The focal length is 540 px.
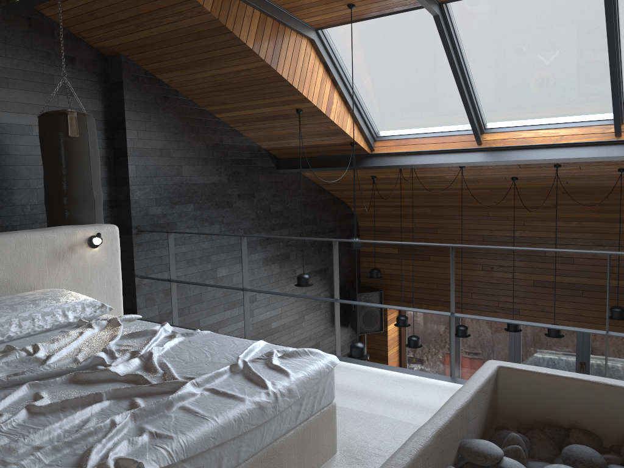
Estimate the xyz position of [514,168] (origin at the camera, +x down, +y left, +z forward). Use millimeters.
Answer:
(-738, -2322, 6194)

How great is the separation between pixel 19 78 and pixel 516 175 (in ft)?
17.2

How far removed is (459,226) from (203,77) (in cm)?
461

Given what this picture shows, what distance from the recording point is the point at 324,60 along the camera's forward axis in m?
5.58

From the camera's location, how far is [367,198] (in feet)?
27.6

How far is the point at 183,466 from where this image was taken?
158 cm

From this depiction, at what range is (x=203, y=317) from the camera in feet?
20.4

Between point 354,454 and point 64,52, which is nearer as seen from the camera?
point 354,454

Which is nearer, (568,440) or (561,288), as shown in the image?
(568,440)

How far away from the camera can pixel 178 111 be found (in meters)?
5.81

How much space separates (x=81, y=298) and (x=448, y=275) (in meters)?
6.44

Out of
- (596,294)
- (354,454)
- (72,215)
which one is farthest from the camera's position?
(596,294)

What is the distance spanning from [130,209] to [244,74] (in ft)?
5.68

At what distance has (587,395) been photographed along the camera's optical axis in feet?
6.79

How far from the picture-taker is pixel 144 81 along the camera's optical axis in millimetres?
5436

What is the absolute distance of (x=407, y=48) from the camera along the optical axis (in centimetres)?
537

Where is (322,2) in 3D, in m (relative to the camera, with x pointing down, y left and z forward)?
(-2.05, -0.09, 4.81)

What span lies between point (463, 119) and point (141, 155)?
11.3 ft

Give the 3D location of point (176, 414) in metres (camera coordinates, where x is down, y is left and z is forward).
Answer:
(0.59, 0.44, 1.76)

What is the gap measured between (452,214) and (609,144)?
312 centimetres

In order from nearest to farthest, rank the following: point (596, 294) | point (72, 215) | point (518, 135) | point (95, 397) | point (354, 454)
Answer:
point (95, 397) < point (354, 454) < point (72, 215) < point (518, 135) < point (596, 294)

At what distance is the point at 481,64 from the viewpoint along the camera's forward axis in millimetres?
5222
